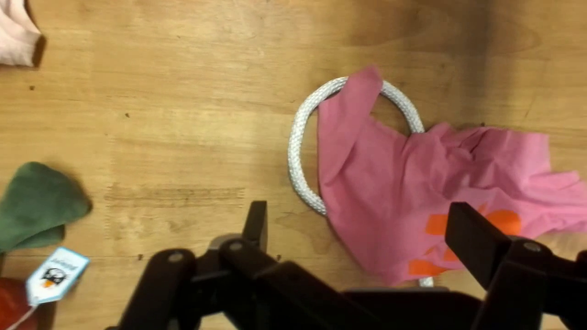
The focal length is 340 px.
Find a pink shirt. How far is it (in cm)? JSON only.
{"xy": [390, 184], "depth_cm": 35.1}
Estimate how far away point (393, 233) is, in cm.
33.0
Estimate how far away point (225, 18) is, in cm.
35.0
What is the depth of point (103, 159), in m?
0.337
